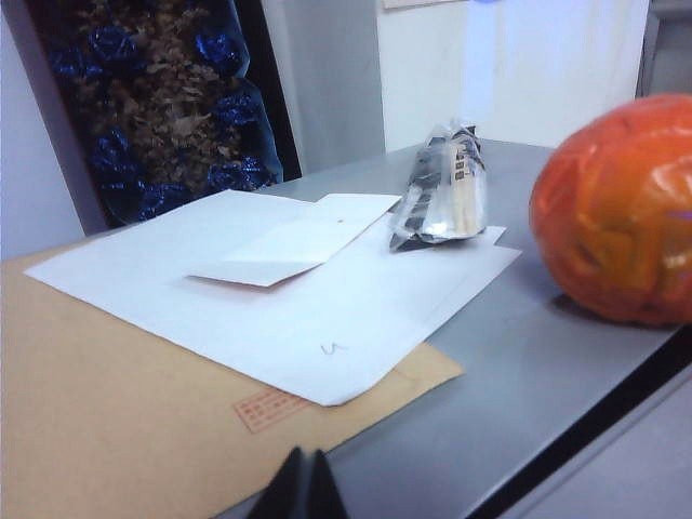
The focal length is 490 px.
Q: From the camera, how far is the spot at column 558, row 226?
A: Approx. 16.5cm
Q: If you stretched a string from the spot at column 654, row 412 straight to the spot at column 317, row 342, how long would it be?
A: Approx. 10.7cm
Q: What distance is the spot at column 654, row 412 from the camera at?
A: Approx. 14.1cm
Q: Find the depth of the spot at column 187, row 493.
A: Approx. 12.5cm
